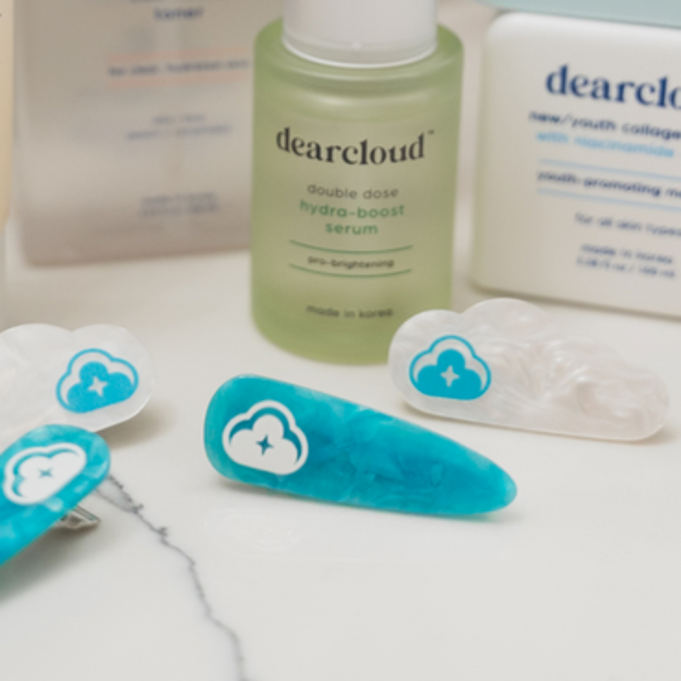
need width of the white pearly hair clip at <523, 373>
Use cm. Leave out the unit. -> 2.5
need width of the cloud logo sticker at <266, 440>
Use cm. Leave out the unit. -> 1.7
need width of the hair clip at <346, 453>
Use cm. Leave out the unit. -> 2.0
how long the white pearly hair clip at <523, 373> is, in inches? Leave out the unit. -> 2.3
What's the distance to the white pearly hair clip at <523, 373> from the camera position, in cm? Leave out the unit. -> 42.4
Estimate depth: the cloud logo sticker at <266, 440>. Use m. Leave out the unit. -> 0.399
